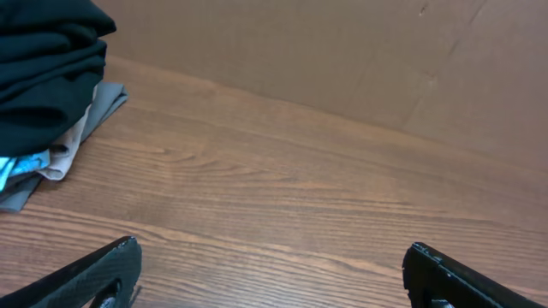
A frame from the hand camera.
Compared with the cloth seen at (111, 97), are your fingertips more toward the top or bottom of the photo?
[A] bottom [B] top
A
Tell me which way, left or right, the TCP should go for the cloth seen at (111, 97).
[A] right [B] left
B
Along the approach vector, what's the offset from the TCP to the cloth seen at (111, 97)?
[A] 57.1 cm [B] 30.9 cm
B
